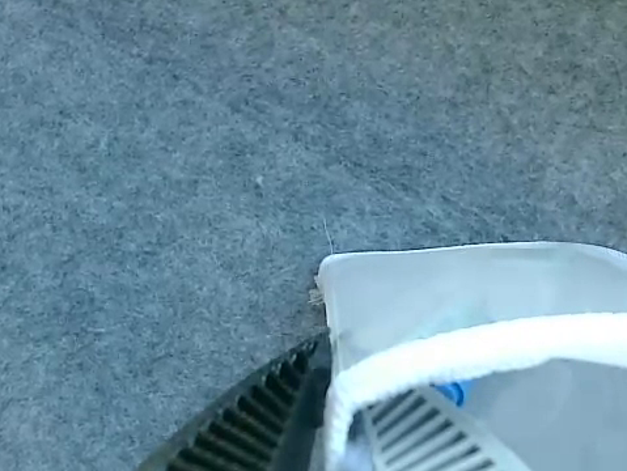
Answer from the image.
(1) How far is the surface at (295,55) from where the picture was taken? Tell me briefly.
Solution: I'd estimate 268 mm.
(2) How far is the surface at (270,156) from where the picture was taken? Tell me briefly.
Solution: I'd estimate 258 mm.
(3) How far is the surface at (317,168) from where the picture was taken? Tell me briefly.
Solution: I'd estimate 257 mm.
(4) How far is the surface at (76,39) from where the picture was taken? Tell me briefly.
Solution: I'd estimate 271 mm.
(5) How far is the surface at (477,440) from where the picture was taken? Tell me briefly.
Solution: I'd estimate 98 mm.
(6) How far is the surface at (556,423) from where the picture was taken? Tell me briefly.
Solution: I'd estimate 222 mm.
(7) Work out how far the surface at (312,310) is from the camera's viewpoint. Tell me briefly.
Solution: Estimated at 246 mm.
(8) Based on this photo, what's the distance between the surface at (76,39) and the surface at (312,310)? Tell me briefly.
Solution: It comes to 157 mm.
